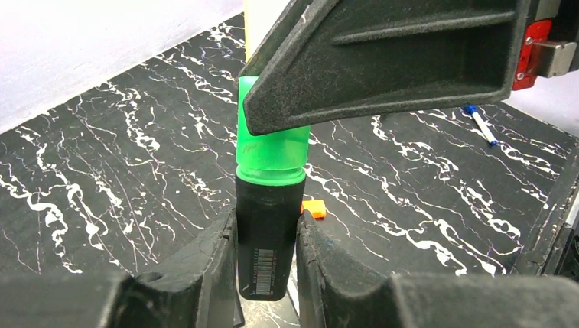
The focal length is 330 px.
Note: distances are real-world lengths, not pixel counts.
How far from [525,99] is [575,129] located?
10.2 cm

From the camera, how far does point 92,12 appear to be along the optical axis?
1.731 feet

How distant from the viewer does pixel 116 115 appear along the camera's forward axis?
0.55m

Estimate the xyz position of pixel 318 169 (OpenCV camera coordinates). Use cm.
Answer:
(4.5, 0.9, 52.2)

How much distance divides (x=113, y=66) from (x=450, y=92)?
64.4 cm

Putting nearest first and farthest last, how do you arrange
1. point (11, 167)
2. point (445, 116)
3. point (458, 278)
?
point (458, 278) < point (11, 167) < point (445, 116)

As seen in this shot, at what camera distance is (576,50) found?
98 millimetres

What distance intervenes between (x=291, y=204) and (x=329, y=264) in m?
0.04

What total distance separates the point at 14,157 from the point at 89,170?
122 millimetres

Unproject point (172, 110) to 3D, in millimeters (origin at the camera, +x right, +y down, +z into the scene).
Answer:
(-204, -93, 568)

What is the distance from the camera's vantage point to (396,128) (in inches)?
23.26

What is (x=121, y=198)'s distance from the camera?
457 mm

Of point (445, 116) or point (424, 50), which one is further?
point (445, 116)

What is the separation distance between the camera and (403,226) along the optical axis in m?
0.48

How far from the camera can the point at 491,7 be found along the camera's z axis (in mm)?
98

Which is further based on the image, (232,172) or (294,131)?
(232,172)

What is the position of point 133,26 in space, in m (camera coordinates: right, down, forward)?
(-0.286, -0.252, 0.595)

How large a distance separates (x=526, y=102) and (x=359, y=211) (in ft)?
1.44

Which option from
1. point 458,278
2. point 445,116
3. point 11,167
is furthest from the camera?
point 445,116

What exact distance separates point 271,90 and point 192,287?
61mm

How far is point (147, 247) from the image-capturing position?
0.42 meters

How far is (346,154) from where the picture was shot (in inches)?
21.50
